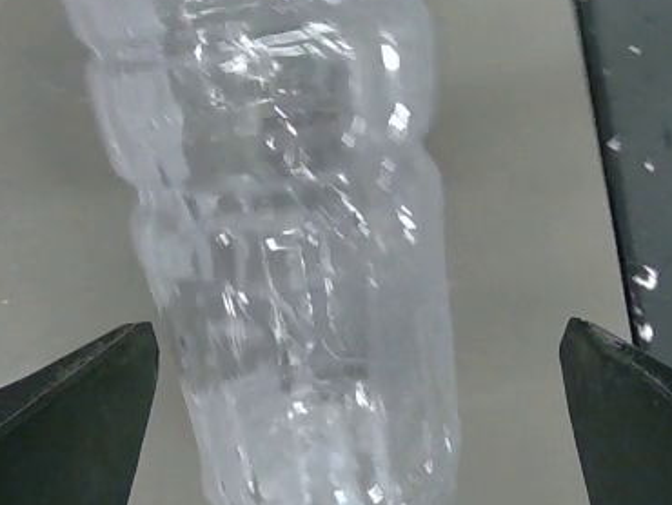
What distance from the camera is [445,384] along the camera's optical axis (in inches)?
8.05

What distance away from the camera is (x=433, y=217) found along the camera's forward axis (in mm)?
178

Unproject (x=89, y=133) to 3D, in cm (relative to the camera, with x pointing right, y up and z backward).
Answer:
(-6.2, 3.0, -18.1)

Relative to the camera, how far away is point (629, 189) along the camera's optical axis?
175 millimetres

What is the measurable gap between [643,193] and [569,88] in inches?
1.33

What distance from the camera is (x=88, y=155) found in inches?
7.22

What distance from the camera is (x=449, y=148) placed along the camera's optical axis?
0.575ft

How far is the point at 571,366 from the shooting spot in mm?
143

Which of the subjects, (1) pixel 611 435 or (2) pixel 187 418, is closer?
(1) pixel 611 435

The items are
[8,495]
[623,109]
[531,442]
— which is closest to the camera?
[8,495]

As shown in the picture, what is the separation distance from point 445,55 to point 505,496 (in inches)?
5.49

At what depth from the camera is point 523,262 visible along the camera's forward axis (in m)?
0.187

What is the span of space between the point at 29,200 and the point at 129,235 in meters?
0.028

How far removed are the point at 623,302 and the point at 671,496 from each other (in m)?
0.101

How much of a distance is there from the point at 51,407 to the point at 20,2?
11.0cm

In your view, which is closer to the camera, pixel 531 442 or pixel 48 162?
pixel 48 162

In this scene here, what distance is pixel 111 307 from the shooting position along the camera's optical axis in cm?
20.3

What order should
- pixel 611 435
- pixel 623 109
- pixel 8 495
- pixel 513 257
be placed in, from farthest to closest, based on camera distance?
1. pixel 513 257
2. pixel 623 109
3. pixel 611 435
4. pixel 8 495

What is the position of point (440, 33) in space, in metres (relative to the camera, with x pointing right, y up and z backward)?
(0.024, 0.051, -0.163)

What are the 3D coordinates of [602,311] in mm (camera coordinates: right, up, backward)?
(72, -16, -191)

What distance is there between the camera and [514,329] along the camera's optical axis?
0.196 metres

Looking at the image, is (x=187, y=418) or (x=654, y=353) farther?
(x=187, y=418)
